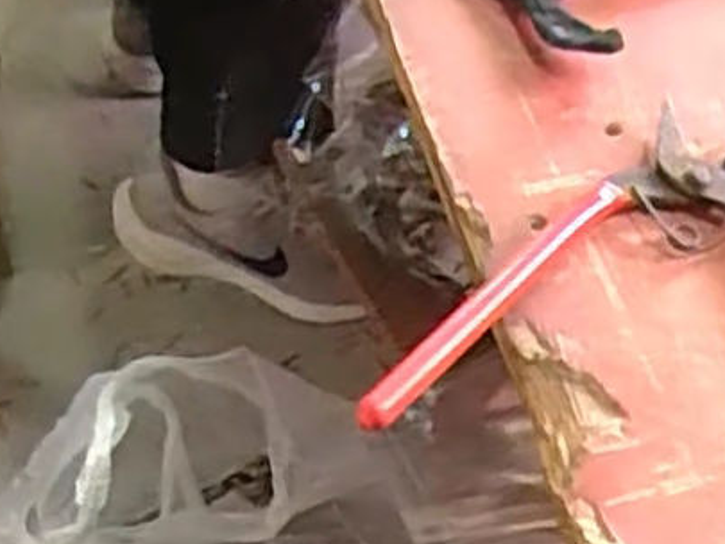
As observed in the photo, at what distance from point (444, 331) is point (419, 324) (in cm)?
66.7

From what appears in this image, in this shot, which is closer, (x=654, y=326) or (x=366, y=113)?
(x=654, y=326)

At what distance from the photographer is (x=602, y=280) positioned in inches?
13.46

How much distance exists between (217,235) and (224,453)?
0.23 metres

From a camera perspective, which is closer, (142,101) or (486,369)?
(486,369)

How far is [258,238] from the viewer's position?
98.6 centimetres

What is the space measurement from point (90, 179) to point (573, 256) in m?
0.90

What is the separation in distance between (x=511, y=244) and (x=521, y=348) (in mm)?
35

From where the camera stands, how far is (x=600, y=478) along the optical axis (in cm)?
29.8

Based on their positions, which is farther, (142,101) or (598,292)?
(142,101)

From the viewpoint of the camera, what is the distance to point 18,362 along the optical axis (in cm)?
101.9

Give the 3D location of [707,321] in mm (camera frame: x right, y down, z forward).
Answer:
(92, 13, 332)

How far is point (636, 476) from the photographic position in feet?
0.98

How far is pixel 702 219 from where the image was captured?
13.89 inches

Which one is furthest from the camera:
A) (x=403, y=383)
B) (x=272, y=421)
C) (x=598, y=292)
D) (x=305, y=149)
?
(x=305, y=149)

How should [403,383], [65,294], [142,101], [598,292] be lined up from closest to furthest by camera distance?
[403,383] < [598,292] < [65,294] < [142,101]

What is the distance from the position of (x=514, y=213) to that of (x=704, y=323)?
63 millimetres

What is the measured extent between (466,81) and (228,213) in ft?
1.98

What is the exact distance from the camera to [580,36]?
0.39 metres

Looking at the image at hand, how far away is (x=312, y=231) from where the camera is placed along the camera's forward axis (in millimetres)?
957

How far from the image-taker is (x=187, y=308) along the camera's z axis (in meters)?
1.07

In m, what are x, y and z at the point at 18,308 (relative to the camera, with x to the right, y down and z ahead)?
(-0.288, 0.031, 1.068)

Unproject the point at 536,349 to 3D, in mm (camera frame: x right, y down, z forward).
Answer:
(45, 20, 325)
